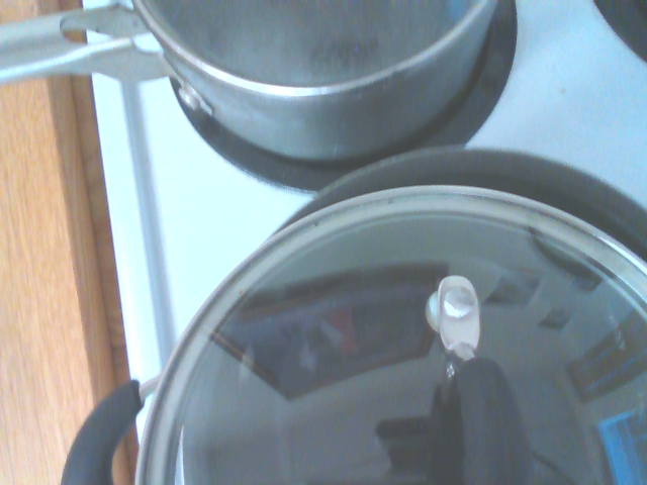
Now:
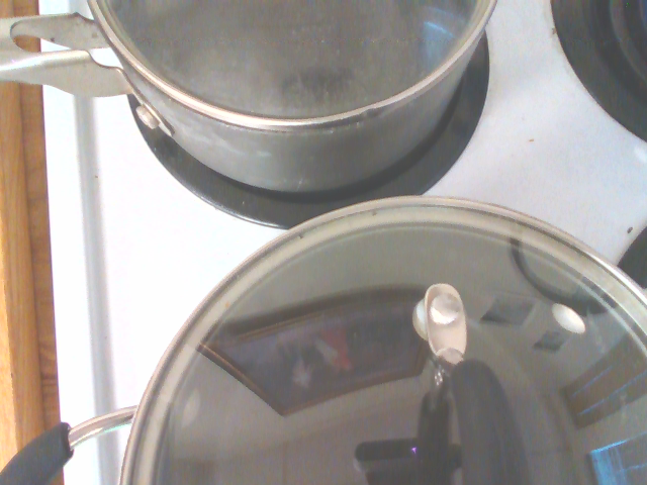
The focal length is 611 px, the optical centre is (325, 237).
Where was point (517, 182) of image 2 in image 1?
[550, 133]
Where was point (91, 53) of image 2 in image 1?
[133, 40]
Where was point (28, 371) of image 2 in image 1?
[100, 340]
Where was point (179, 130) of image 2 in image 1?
[219, 108]
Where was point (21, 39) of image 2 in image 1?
[70, 33]
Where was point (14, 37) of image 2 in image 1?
[64, 31]
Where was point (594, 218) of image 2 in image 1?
[631, 163]
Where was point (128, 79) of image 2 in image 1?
[169, 62]
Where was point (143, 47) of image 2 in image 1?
[179, 31]
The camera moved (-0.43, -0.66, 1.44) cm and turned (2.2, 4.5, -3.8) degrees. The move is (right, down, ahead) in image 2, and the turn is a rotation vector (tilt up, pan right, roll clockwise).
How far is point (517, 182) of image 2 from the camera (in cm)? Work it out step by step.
Match in image 1: (550, 133)
Lens distortion: small
Corrected for the turn = (550, 133) rotated by (-2.2, -4.5, 3.8) degrees = (501, 172)
Parallax in x = 501 - 517 = -16 px
Pixels from centre = 501 - 325 = 176 px
Depth = (focal length * move right - pixels from centre * move ahead) / parallax = (611 * (-0.43) - 176 * 1.44) / (-16) = (-262.73 - 253.44) / (-16) = -516.17 / (-16) = 32.3 cm
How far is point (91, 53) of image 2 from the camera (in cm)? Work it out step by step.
Match in image 1: (133, 40)
Lens distortion: small
Corrected for the turn = (133, 40) rotated by (-2.2, -4.5, 3.8) degrees = (95, 47)
Parallax in y = 47 - 53 = -6 px, too small to triangulate
Depth by eye ≈ 26.9 cm
